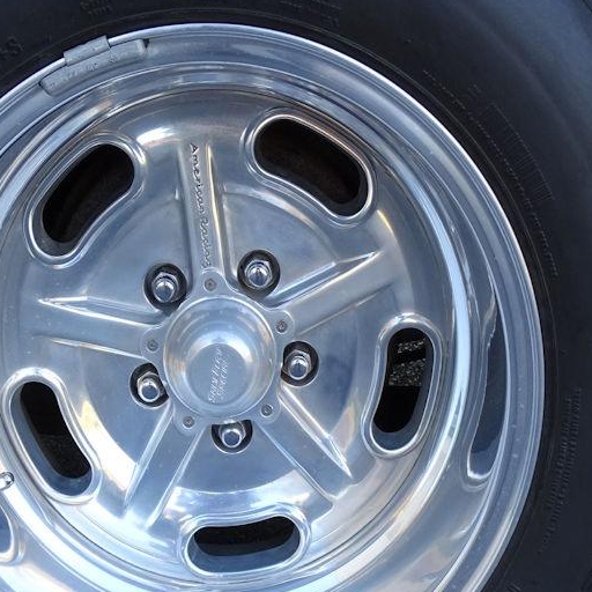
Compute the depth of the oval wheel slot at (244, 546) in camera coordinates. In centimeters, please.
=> That's 112.8cm.
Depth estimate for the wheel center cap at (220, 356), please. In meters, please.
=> About 1.034m from the camera.
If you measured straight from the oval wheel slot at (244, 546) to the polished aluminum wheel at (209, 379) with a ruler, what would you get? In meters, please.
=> The distance is about 0.144m.
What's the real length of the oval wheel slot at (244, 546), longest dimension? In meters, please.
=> Maybe 0.073m.
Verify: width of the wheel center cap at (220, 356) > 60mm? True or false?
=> True.
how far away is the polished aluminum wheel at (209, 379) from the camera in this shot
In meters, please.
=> About 1.038m from the camera.
